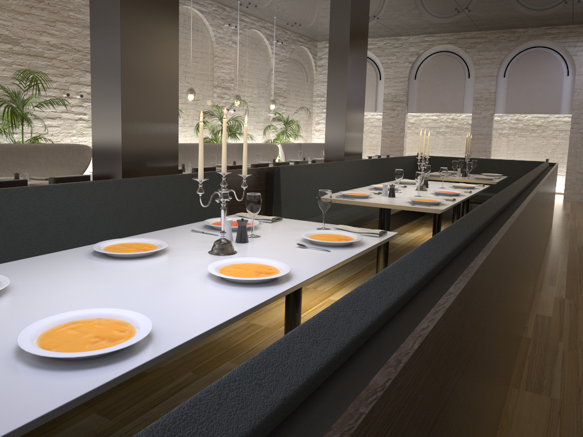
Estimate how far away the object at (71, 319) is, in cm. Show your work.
Opposite edges: (17, 340), (151, 327)
Actual span ≈ 34.7 cm
Span in the image = sqrt((151 - 17)^2 + (340 - 327)^2) = 135 px
Focal length ≈ 500 px
Depth = focal length * actual span / span in the image = 500 * 34.7 / 135 = 128.5 cm
